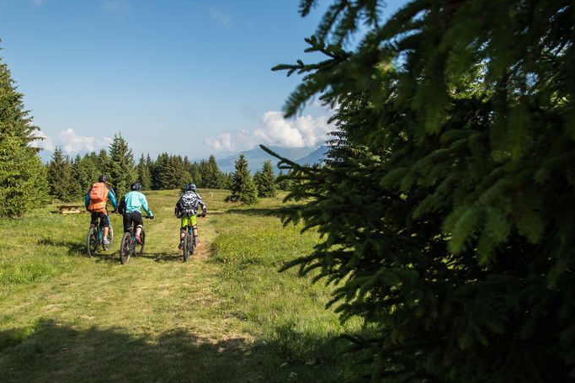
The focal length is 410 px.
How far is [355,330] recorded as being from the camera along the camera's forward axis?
6.89m

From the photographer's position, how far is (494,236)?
4.88 ft

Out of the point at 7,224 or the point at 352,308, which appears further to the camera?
the point at 7,224

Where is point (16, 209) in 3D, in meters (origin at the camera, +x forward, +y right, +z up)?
(23.65, -15.83, -1.02)

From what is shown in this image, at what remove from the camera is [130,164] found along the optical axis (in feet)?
189

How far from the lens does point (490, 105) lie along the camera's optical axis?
2988 mm

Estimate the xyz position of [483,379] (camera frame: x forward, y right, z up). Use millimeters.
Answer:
(2726, 1263, -1206)

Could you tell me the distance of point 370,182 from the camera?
133 inches

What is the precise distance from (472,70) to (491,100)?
272 millimetres

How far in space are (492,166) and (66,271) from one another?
12.6m

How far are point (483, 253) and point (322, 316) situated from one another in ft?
21.6

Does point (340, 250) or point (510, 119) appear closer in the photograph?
point (510, 119)

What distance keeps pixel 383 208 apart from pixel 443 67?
5.94 ft

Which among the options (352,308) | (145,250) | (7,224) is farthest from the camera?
(7,224)

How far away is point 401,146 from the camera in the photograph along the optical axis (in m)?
3.28

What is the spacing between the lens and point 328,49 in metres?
3.00

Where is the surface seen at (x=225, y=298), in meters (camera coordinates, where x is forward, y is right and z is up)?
(9.73, -1.47, -2.51)

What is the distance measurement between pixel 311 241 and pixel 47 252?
933 cm

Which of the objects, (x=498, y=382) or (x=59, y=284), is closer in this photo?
(x=498, y=382)

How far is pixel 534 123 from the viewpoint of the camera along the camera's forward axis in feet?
6.77

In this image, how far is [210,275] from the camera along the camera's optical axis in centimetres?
1205

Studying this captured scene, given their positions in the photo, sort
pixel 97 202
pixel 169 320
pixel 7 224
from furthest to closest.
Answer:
pixel 7 224, pixel 97 202, pixel 169 320

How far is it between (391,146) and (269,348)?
14.5 feet
